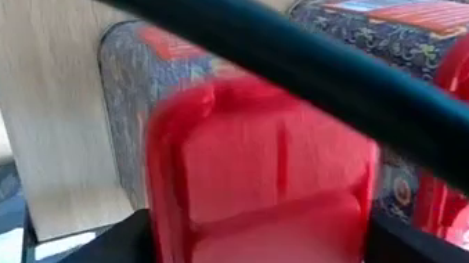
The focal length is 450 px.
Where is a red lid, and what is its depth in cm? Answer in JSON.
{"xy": [262, 168], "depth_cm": 8.8}
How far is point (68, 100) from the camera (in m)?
0.149
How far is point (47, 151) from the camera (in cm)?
15.4
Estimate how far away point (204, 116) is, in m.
0.081
